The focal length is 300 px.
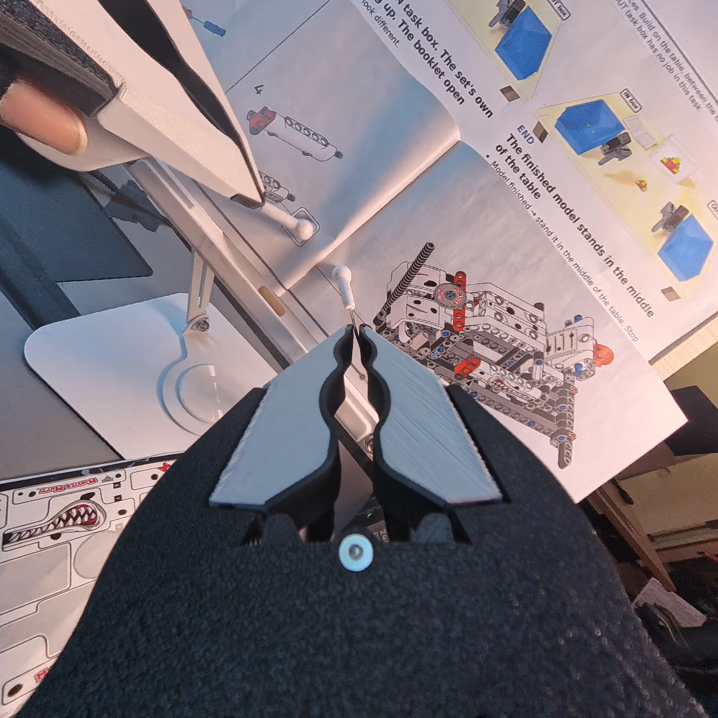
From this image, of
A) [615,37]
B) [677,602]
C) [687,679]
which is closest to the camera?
[615,37]

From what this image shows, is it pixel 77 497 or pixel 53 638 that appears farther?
pixel 77 497

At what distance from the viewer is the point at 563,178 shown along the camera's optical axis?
0.157 meters

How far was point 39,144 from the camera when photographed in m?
0.109

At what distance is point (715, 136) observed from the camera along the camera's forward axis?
0.157 m

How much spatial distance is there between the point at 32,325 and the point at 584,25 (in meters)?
0.389

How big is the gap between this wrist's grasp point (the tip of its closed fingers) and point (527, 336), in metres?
0.091

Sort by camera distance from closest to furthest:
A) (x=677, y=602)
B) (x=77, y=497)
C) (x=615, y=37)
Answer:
(x=615, y=37)
(x=77, y=497)
(x=677, y=602)

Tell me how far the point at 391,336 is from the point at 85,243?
0.319 metres

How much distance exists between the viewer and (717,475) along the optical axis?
3.171 meters

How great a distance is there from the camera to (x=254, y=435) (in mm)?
79

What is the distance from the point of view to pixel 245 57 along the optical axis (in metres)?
0.155

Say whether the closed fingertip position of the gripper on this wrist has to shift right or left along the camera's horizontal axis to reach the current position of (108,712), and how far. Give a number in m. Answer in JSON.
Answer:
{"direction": "left", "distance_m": 0.030}

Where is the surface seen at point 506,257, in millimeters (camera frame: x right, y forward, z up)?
(77, 158, 54)

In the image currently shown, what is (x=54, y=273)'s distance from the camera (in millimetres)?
252

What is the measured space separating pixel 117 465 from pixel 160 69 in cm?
22.4

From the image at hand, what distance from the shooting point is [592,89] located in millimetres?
154

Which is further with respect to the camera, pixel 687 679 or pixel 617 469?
pixel 687 679

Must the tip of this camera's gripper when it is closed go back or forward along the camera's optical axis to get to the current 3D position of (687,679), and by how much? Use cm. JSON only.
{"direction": "forward", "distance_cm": 11.6}

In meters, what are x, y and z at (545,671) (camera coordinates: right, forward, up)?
(0.025, 0.040, -0.041)

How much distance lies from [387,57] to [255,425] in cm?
19.0

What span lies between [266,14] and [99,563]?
314 mm

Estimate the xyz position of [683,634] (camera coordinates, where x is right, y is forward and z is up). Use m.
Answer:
(0.312, 0.290, -0.265)

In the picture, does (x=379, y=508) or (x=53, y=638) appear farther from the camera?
(x=379, y=508)

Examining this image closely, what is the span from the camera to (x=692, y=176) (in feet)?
0.515

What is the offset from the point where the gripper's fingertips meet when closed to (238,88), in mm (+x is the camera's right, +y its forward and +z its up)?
(-62, 3, 125)

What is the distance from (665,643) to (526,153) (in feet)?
1.469
